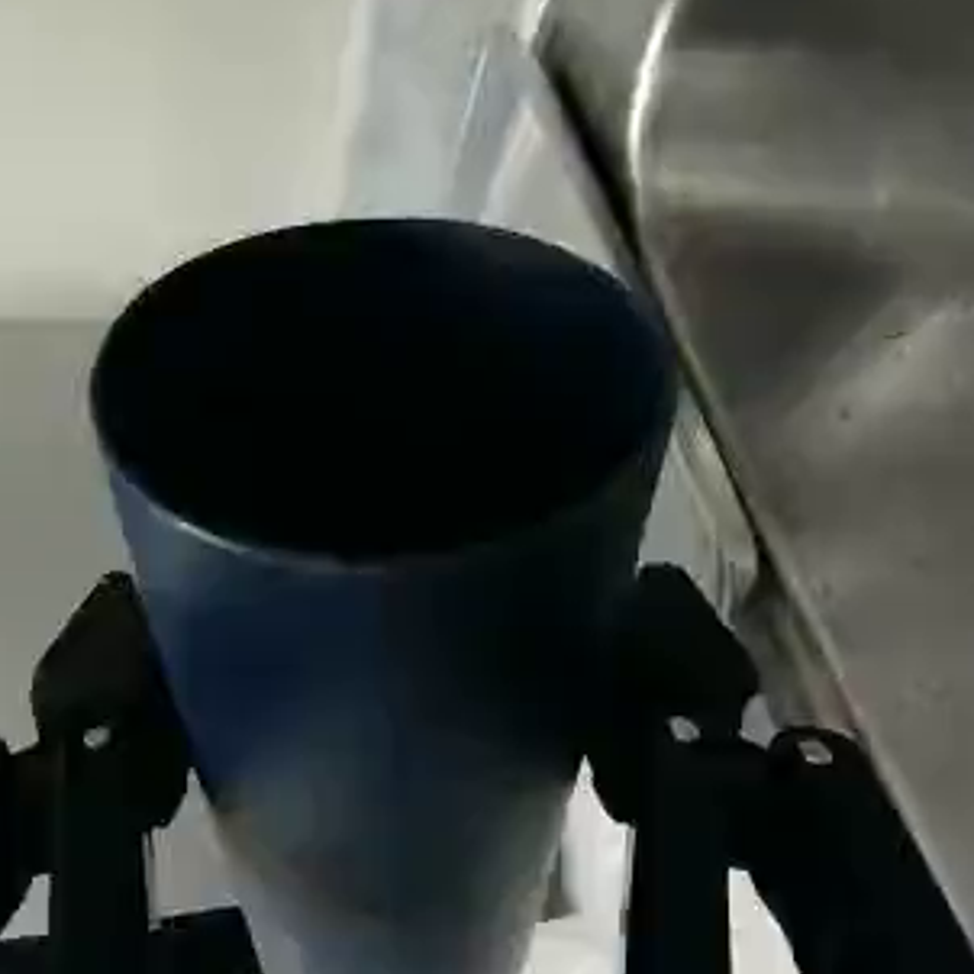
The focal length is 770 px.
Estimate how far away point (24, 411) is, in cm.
46.2
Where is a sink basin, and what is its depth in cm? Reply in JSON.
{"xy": [969, 27], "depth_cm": 30.0}
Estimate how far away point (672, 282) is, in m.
0.303
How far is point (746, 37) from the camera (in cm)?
30.3
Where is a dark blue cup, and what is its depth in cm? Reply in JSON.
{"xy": [388, 433], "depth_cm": 16.7}
